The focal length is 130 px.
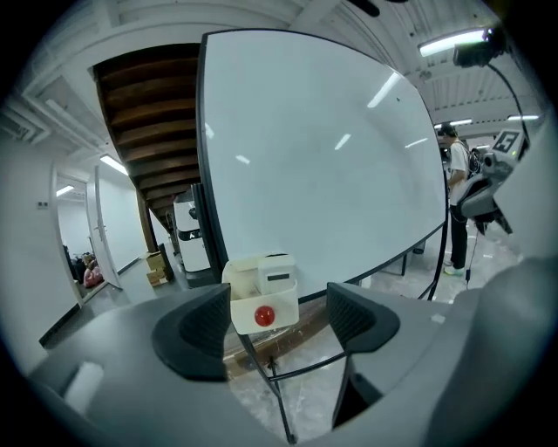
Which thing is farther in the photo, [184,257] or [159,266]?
[159,266]

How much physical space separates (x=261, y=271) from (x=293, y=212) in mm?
149

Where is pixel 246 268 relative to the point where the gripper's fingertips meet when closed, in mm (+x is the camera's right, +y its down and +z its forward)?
(-68, 34, 125)

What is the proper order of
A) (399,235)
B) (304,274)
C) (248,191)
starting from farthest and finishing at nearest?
1. (399,235)
2. (304,274)
3. (248,191)

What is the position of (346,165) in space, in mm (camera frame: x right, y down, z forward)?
(174, -145, 300)

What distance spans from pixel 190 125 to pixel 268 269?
79.63 inches

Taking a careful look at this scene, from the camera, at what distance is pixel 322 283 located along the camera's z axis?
326 millimetres

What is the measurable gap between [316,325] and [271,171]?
44.07 inches

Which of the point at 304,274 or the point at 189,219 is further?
the point at 189,219

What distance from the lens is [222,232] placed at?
0.263 m

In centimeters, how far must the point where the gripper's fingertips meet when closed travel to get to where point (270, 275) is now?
8.6

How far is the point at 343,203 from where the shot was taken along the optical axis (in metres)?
0.311

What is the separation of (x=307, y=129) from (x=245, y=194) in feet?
0.692

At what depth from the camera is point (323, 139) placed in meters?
0.280

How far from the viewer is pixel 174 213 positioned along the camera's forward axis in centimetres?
118.5

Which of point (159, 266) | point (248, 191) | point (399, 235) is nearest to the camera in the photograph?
point (248, 191)

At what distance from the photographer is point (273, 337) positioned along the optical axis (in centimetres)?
70.2

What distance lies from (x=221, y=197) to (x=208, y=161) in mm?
83

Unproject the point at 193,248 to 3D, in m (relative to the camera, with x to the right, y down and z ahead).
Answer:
(-0.882, 0.273, 1.210)

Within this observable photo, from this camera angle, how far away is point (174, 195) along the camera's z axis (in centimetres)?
199.5

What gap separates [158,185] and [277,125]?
2.495 meters

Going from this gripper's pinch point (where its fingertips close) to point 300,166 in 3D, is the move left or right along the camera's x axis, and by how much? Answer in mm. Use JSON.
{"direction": "right", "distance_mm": 41}

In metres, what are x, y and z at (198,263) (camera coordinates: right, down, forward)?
(-0.848, 0.437, 1.237)

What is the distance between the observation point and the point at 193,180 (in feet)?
6.613

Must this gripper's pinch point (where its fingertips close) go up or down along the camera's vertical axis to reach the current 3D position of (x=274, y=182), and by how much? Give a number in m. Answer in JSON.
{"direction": "up", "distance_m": 0.138}

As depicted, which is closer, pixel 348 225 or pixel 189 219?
pixel 348 225

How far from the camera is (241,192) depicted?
26.1 cm
